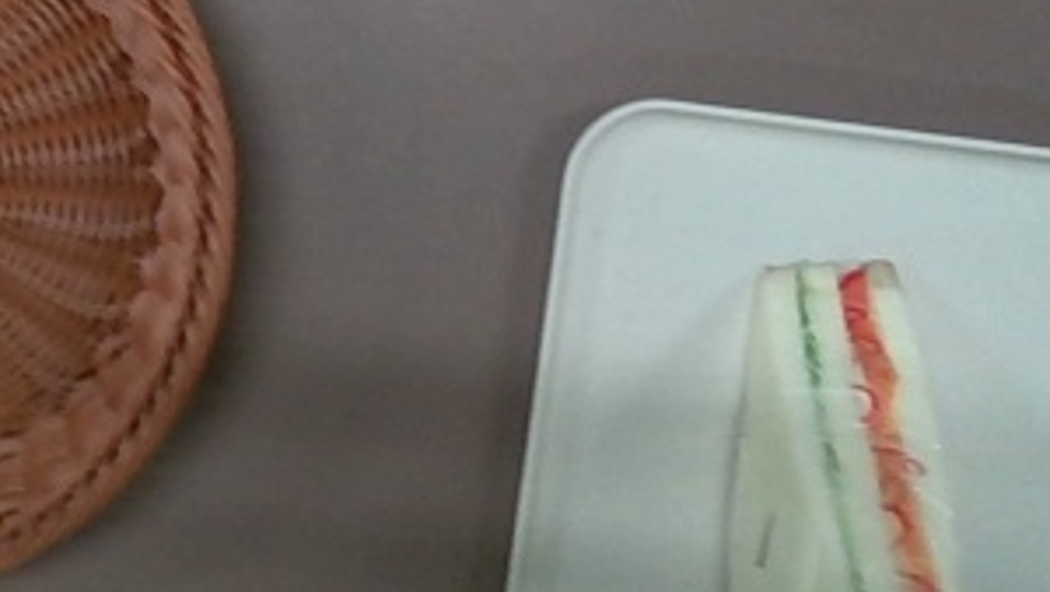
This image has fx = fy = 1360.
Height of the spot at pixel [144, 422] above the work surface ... 5.7 cm
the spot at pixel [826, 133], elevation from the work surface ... 0.0 cm
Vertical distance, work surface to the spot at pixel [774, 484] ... 2.7 cm
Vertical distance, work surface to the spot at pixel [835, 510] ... 5.9 cm
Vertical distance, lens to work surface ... 51.4 cm
